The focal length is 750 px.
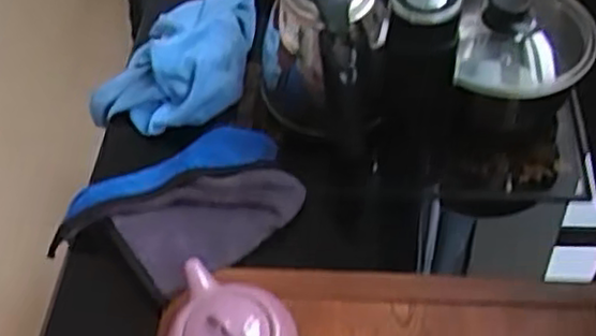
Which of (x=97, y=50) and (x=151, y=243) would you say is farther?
(x=97, y=50)

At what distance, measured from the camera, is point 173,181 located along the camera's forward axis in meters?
0.689

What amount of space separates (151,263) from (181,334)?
0.373 feet

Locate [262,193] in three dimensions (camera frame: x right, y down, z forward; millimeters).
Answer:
(-33, 23, 686)

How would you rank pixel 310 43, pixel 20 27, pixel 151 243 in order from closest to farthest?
1. pixel 151 243
2. pixel 310 43
3. pixel 20 27

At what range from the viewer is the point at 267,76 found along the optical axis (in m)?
0.786

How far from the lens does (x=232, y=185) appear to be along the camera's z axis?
0.689m

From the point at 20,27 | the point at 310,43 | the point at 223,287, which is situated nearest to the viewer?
the point at 223,287

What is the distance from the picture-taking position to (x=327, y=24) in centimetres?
64.2

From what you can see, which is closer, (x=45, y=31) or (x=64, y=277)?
(x=64, y=277)

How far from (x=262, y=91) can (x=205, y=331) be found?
1.009 feet

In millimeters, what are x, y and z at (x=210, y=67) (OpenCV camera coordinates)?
(-90, -104, 773)

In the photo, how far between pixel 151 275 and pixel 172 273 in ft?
0.062

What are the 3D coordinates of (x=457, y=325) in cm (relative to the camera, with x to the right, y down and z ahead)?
(13.1, 13.0, 61.9)

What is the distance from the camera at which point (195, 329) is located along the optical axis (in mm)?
563

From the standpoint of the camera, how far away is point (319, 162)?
0.738m

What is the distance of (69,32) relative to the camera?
75.61 inches

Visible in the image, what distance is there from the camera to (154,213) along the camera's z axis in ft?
2.251

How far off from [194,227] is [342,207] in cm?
14.9

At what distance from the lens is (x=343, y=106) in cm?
74.0

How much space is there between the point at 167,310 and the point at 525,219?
400 millimetres

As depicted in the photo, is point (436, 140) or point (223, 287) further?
point (436, 140)

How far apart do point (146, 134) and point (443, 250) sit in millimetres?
344
